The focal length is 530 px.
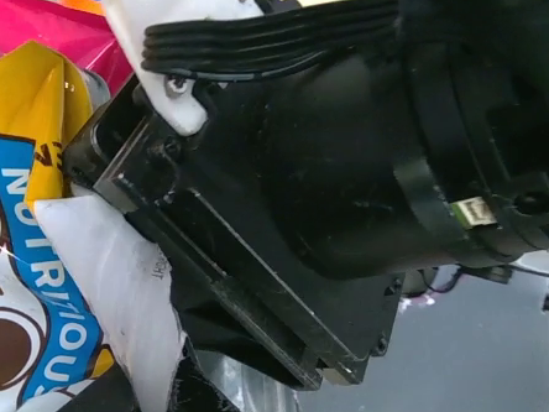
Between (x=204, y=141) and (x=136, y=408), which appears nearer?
(x=136, y=408)

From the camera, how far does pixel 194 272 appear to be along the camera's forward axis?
0.117m

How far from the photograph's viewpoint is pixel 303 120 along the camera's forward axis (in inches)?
4.49

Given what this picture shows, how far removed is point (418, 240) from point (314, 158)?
2.6 centimetres

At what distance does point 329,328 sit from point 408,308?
506 millimetres

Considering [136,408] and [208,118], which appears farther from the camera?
[208,118]

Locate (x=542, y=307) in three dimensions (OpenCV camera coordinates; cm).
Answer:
(37.7, 14.7, 81.0)

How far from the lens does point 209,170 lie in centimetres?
10.9

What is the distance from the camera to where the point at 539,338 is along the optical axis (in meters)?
0.819

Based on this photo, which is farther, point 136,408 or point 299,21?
point 299,21

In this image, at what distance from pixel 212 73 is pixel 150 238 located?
3.7cm

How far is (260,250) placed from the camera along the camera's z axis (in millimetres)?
116

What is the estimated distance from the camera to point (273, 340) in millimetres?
132

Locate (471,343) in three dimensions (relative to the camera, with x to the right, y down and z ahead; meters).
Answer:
(0.247, 0.175, 0.704)

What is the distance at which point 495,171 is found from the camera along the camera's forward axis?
9.6cm

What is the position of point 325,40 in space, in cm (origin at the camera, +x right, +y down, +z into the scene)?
(0.9, -3.2, 10.9)

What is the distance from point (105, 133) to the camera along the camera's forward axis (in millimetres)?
112

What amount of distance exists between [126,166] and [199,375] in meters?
0.043

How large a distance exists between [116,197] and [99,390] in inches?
1.48

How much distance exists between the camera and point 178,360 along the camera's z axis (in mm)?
108
